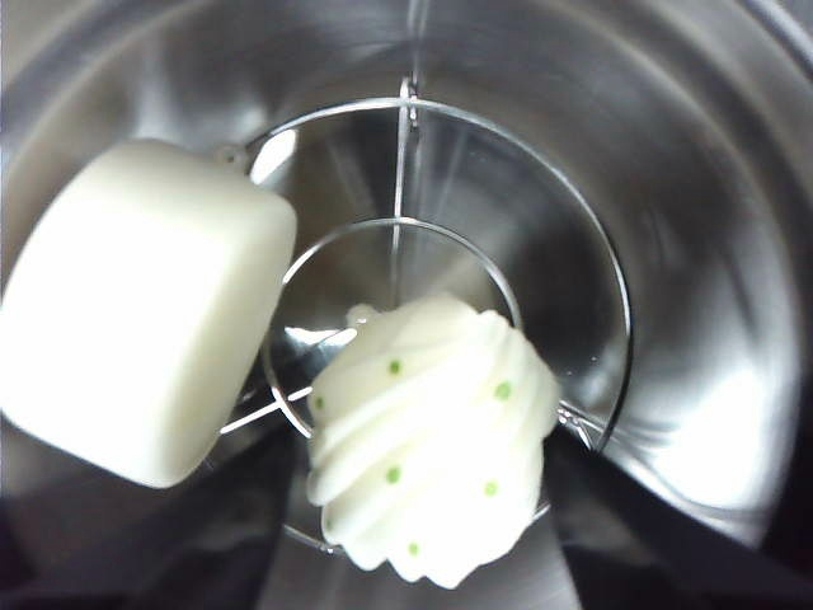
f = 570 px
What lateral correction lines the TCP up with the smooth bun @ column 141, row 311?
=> left: 1.7 inches
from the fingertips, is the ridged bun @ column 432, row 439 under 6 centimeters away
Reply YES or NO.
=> YES
